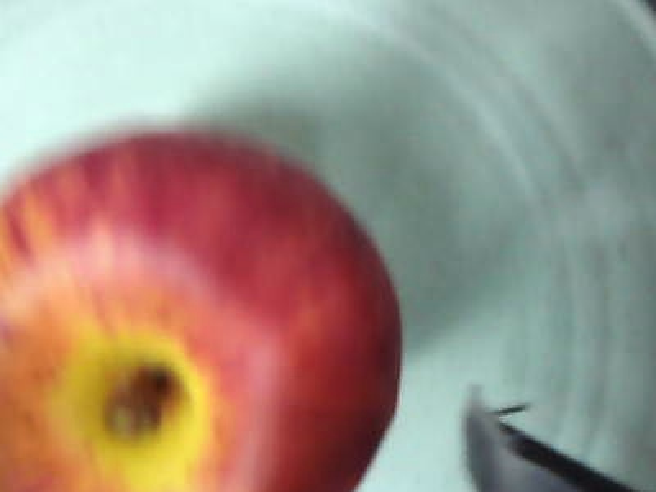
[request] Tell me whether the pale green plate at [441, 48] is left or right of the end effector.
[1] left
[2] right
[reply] 2
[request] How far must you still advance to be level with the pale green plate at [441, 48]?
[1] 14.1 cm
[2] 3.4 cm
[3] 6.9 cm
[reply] 2
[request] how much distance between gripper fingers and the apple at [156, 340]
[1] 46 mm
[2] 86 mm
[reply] 1
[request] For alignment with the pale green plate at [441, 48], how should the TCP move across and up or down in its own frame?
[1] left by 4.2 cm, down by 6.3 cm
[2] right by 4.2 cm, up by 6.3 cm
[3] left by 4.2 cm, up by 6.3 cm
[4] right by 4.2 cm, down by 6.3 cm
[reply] 2
